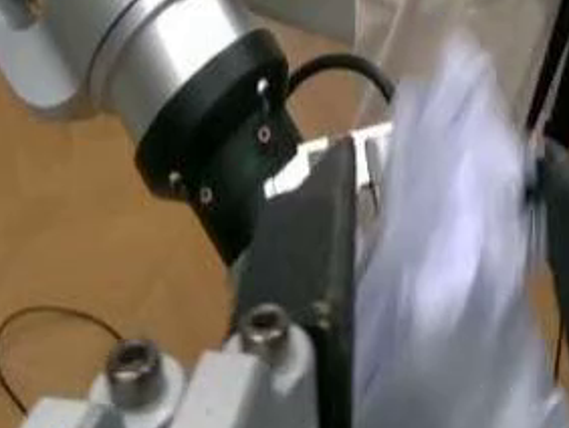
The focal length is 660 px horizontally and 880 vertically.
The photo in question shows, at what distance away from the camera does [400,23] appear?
0.699 meters

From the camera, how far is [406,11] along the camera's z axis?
27.16 inches

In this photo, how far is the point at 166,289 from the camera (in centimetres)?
160.0

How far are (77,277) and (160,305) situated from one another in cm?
20.5

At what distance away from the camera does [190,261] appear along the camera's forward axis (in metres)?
1.668

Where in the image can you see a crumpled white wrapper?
[446, 360]

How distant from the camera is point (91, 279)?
63.20 inches

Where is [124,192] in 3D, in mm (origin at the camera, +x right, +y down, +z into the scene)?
(-418, -45, 1821)

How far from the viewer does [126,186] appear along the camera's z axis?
1.834 meters

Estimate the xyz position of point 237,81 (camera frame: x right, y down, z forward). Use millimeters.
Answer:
(-20, -45, 299)

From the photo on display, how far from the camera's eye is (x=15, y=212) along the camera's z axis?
1746 millimetres

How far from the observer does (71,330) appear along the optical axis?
1.504 m

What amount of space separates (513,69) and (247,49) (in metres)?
0.459

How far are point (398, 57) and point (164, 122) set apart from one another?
0.470 meters
